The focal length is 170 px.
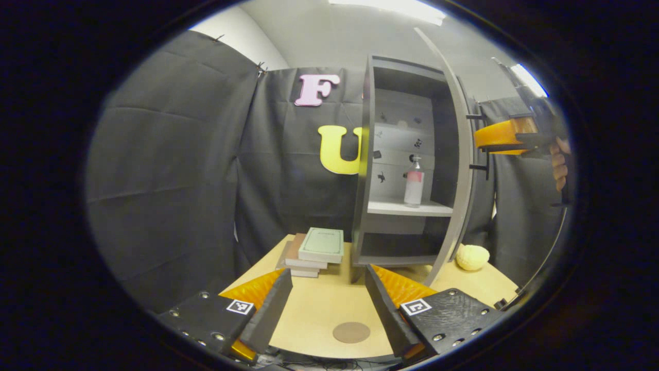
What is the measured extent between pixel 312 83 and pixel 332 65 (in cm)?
33.1

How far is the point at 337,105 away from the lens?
3.240 ft

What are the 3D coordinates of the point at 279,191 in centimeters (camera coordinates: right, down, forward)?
(-30.9, 2.8, 101.7)

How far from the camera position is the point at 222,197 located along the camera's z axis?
86.0cm

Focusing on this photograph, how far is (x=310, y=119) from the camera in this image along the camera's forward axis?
3.274 feet

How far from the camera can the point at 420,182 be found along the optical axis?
518 mm

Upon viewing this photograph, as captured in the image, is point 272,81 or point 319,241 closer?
point 319,241

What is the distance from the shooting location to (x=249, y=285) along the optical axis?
9.8 centimetres

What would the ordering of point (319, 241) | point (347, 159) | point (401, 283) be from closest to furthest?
1. point (401, 283)
2. point (319, 241)
3. point (347, 159)

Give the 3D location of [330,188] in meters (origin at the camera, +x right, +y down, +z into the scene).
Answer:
(0.016, 0.006, 0.973)

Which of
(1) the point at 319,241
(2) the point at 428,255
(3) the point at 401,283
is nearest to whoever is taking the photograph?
(3) the point at 401,283

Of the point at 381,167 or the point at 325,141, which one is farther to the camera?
the point at 325,141

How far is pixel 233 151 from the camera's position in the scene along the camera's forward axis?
93.6 cm

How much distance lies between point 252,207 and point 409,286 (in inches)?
41.47

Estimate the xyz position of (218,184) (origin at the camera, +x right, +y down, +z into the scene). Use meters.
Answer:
(-0.652, -0.026, 0.828)

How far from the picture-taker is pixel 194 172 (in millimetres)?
658

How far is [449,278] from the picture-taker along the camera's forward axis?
47.0cm

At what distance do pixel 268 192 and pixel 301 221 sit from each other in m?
0.300

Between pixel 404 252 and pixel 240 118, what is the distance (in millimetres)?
1303

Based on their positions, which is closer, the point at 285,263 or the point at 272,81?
the point at 285,263

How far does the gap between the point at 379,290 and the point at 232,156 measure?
1118 millimetres

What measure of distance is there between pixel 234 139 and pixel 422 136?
1134 mm

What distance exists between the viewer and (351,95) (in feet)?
3.231
